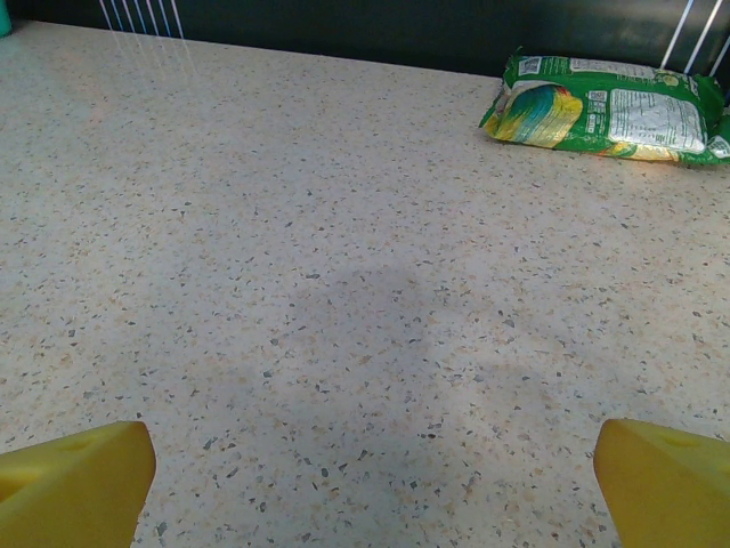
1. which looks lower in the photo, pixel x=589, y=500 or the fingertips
Pixel x=589, y=500.
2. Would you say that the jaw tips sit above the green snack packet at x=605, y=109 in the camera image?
No.
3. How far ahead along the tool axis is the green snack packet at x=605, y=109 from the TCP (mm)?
About 259 millimeters.
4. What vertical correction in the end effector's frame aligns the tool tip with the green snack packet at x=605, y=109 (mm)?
Up 42 millimeters.
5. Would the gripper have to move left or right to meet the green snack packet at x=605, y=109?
Right.
